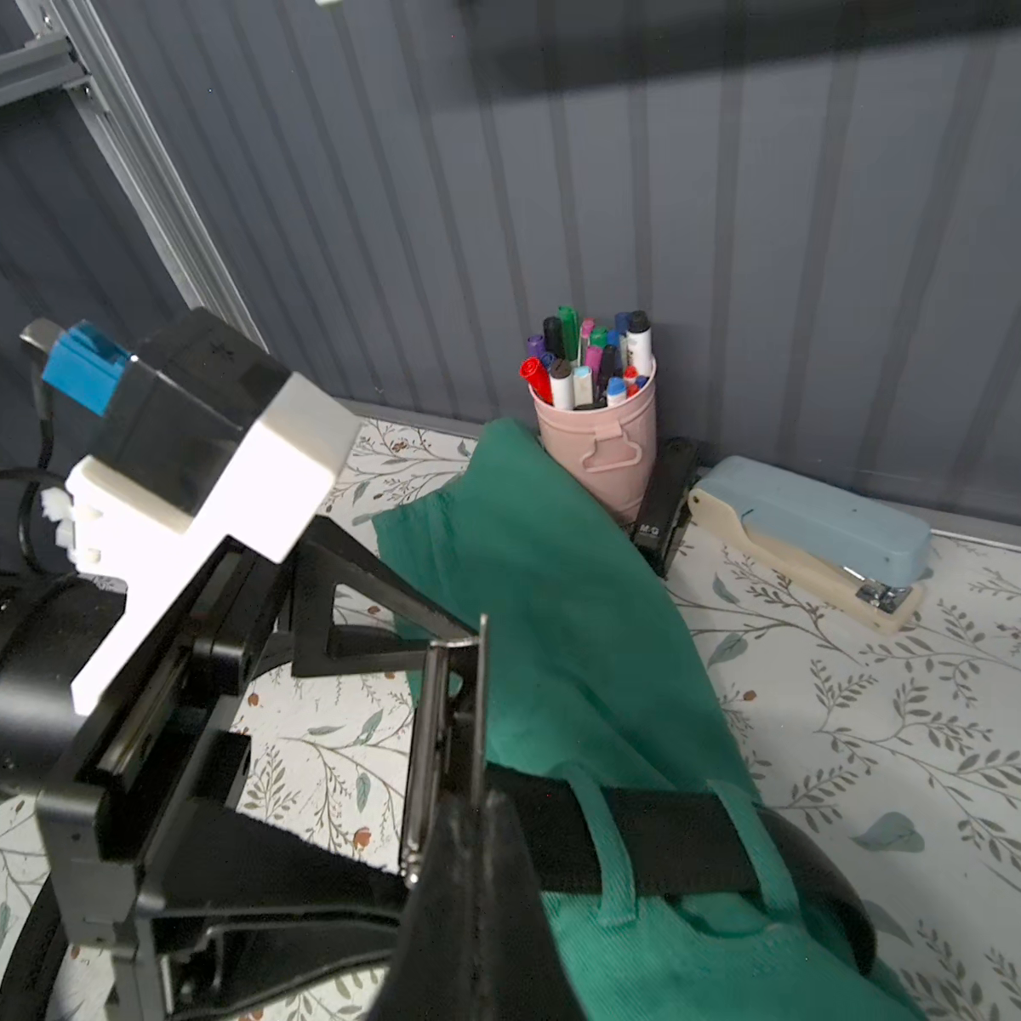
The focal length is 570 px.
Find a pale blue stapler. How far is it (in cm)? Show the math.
Position in the image: (849, 547)
Edge pixels: (791, 578), (832, 487)
Size in the image = sqrt((832 - 791)^2 + (578 - 487)^2) = 100 px
True size ≈ 6.5 cm
Distance = focal length * true size / size in the image = 570 * 6.5 / 100 = 37.0 cm
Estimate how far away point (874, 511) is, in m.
0.35
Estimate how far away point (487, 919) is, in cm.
6.6
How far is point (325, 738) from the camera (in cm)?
40.5
